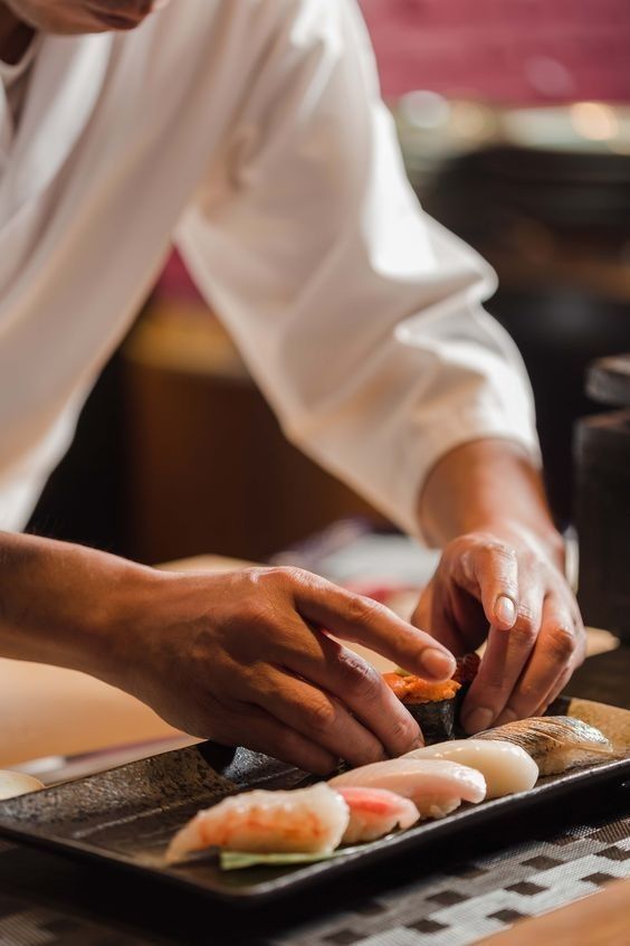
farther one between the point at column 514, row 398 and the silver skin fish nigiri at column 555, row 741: The point at column 514, row 398
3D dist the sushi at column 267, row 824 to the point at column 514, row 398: 0.6 metres
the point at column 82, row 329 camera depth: 1.5 metres
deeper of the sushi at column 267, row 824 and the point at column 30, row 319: The point at column 30, row 319
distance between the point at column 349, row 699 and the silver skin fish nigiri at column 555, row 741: 0.1 metres
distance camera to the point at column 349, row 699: 1.0 metres
